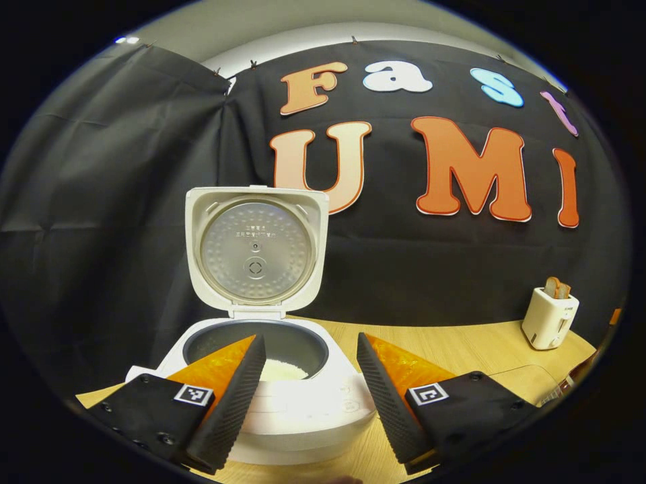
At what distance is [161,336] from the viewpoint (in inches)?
21.35

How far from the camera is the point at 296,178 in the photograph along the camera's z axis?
0.68 metres

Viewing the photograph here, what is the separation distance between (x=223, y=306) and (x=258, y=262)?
0.13 meters

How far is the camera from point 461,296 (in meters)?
0.52

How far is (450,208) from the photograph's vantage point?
0.49m

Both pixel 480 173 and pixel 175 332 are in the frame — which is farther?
pixel 175 332

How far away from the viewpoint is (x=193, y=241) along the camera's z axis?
32.6 cm

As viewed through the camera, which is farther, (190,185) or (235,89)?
(235,89)

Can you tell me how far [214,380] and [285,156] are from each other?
74.6cm

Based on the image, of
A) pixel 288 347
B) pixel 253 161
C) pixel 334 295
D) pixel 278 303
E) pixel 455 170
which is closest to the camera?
pixel 288 347

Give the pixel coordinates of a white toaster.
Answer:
[549, 318]

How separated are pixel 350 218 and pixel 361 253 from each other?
12.2 cm

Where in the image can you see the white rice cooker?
(309, 410)

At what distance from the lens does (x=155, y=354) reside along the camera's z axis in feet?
1.64

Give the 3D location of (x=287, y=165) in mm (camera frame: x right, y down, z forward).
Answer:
(-118, -298, 690)

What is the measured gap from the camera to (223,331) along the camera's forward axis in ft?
1.05

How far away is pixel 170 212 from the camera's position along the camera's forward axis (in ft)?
2.11

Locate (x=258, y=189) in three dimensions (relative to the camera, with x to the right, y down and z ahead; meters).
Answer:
(-0.106, -0.100, 0.337)

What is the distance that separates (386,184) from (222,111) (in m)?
0.97

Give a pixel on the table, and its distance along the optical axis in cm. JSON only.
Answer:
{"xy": [457, 346], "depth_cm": 43.4}
